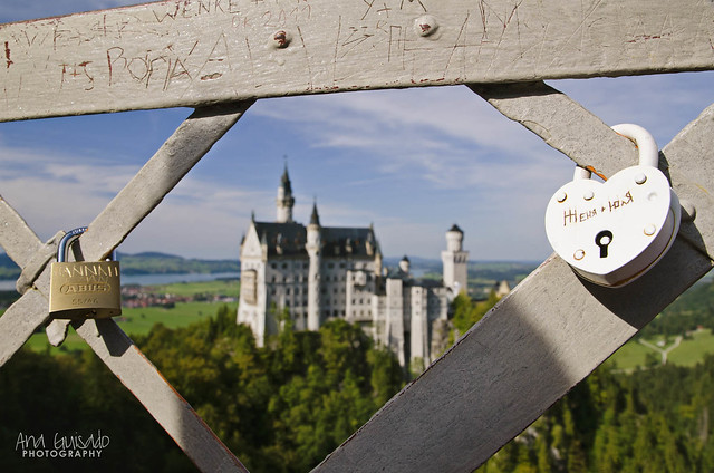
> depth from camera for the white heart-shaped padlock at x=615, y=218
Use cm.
35.2 cm
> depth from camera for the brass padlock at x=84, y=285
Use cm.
36.4 cm
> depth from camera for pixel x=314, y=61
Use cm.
36.1 cm
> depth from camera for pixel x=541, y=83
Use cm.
35.8 cm
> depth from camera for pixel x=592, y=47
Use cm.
35.6 cm
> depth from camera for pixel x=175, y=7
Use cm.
36.5 cm
